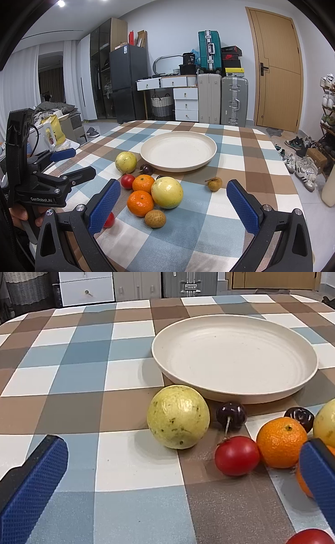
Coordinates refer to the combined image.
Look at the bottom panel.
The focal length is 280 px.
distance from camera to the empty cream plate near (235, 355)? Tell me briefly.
Approximately 13.5 in.
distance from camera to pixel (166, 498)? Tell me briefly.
Approximately 7.6 in.
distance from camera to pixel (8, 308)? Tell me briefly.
Approximately 66.1 in.
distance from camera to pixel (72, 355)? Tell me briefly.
Approximately 14.3 in.
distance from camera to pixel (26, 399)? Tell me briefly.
Approximately 11.2 in.
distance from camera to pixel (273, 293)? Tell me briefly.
Approximately 81.0 in.
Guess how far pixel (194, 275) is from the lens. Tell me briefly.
Somewhere near 60.0 in.
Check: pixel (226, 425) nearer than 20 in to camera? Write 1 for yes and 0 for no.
1
